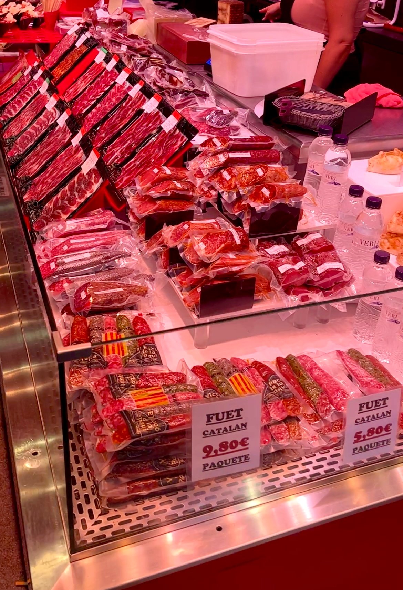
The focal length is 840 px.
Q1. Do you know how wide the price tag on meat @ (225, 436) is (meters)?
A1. 0.156 meters

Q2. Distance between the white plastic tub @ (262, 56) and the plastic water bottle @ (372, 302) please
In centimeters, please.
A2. 119.0 centimeters

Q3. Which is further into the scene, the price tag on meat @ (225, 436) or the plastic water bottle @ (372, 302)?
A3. The plastic water bottle

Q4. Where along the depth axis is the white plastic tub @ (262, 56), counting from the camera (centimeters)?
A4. 285.2 centimeters

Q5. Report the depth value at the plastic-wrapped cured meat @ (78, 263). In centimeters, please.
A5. 205.0 centimeters

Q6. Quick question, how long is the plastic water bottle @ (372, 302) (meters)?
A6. 0.224 meters

